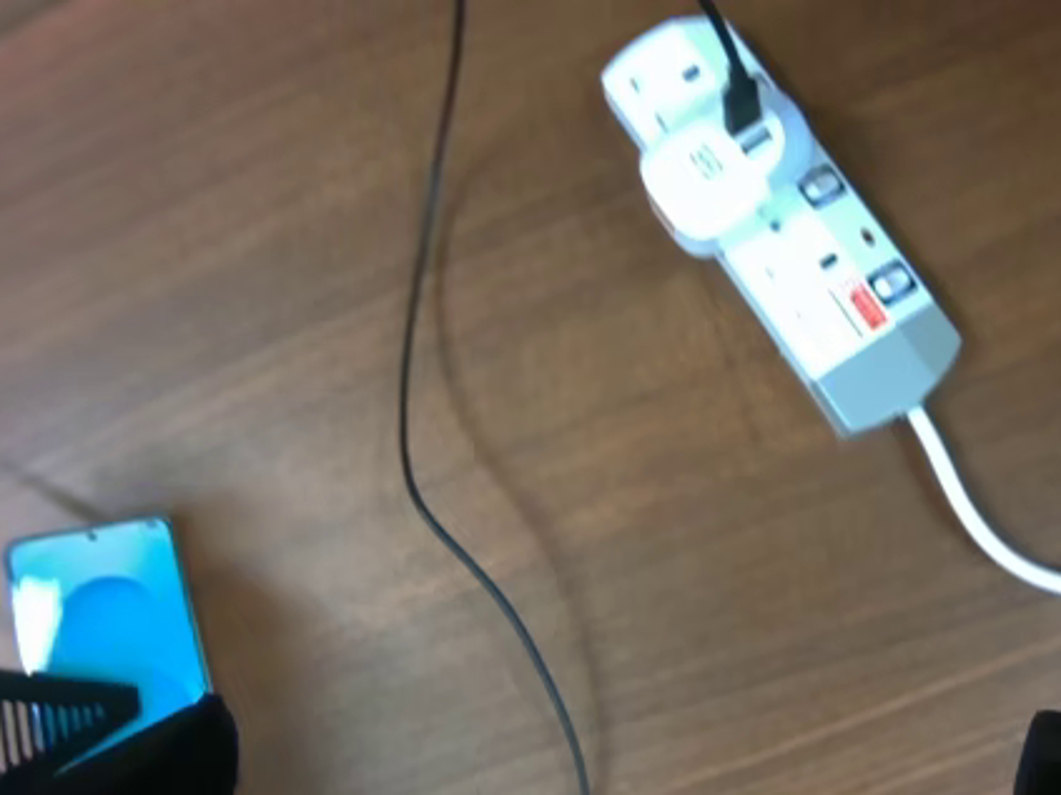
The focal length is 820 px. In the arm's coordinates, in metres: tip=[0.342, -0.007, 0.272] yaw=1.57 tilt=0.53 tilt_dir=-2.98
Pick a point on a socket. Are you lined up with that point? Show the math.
Socket: at (798, 214)
Spot straight below the gripper: (689, 582)
Offset right in the image ~ 0.050 m
Offset up in the image ~ 0.164 m
Image right, in the arm's axes = (cos(yaw), sin(yaw)) = (cos(1.57), sin(1.57)) = (0.001, 1.000)
Image up, in the arm's axes = (-sin(yaw), cos(yaw)) = (-1.000, 0.001)
Move = offset right * image right + offset up * image up = 0.050 * (0.001, 1.000) + 0.164 * (-1.000, 0.001) = (-0.164, 0.050) m
Target = tip + move = (0.342, -0.007) + (-0.164, 0.050) = (0.178, 0.043) m
Distance to move = sqrt((-0.164)**2 + 0.050**2) = 0.171 m
Lined up (within 0.02 m)? 0.171 >= 0.02, so no
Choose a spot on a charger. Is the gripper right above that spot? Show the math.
Charger: at (405, 430)
Spot straight below the gripper: (689, 582)
Offset right in the image ~ -0.140 m
Offset up in the image ~ 0.072 m
Image right, in the arm's axes = (cos(yaw), sin(yaw)) = (cos(1.57), sin(1.57)) = (0.001, 1.000)
Image up, in the arm's axes = (-sin(yaw), cos(yaw)) = (-1.000, 0.001)
Move = offset right * image right + offset up * image up = -0.140 * (0.001, 1.000) + 0.072 * (-1.000, 0.001) = (-0.072, -0.140) m
Target = tip + move = (0.342, -0.007) + (-0.072, -0.140) = (0.270, -0.147) m
Distance to move = sqrt((-0.072)**2 + (-0.140)**2) = 0.157 m
Lined up (within 0.02 m)? 0.157 >= 0.02, so no
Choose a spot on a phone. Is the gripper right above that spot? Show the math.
Phone: at (109, 615)
Spot straight below the gripper: (689, 582)
Offset right in the image ~ -0.288 m
Offset up in the image ~ -0.020 m
Image right, in the arm's axes = (cos(yaw), sin(yaw)) = (cos(1.57), sin(1.57)) = (0.001, 1.000)
Image up, in the arm's axes = (-sin(yaw), cos(yaw)) = (-1.000, 0.001)
Move = offset right * image right + offset up * image up = -0.288 * (0.001, 1.000) + (-0.020) * (-1.000, 0.001) = (0.020, -0.288) m
Target = tip + move = (0.342, -0.007) + (0.020, -0.288) = (0.362, -0.295) m
Distance to move = sqrt(0.020**2 + (-0.288)**2) = 0.289 m
Lined up (within 0.02 m)? 0.289 >= 0.02, so no
